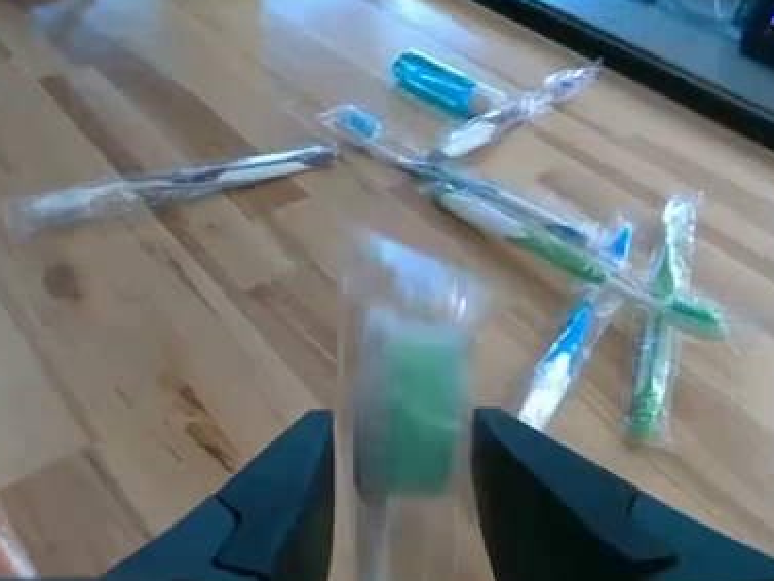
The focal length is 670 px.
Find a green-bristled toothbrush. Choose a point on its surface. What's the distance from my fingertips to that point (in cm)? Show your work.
Where the fingertips would meet: at (414, 430), depth ~ 10.9 cm
Green-bristled toothbrush: at (686, 311), depth ~ 32.5 cm
Forward = object depth - fingertip depth = 32.5 - 10.9 = 21.6 cm
Right of the fingertips ~ 15.5 cm
Down from the fingertips ~ -2.2 cm
Straight-line distance = sqrt(forward**2 + right**2 + down**2) = sqrt(21.6**2 + 15.5**2 + (-2.2)**2) = 26.7 cm
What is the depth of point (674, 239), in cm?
38.2
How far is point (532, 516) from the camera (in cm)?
7.8
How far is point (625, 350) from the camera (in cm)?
33.7
